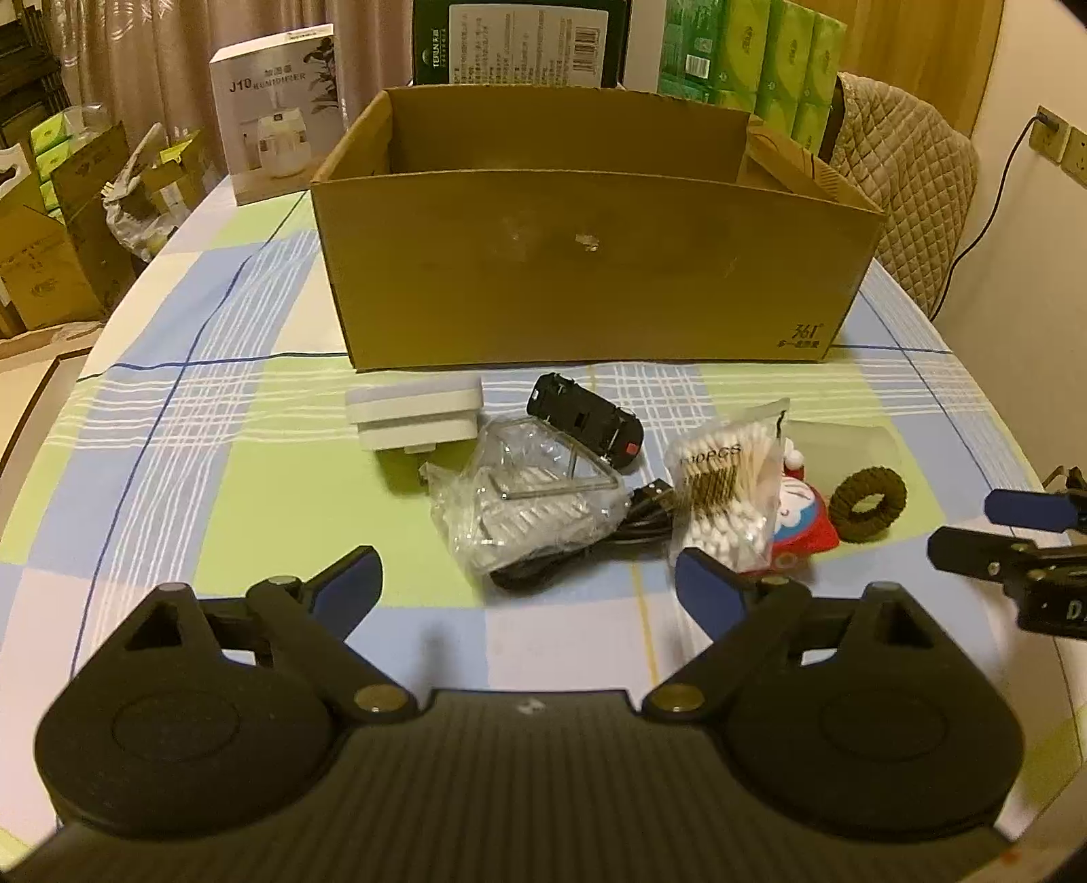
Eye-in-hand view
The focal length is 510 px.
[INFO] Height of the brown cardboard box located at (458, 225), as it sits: 12.5 cm
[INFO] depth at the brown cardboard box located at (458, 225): 23.2 cm
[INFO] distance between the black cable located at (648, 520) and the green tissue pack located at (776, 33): 55.7 cm
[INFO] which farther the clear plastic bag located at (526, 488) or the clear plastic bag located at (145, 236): the clear plastic bag located at (145, 236)
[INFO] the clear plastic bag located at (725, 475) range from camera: 20.9 cm
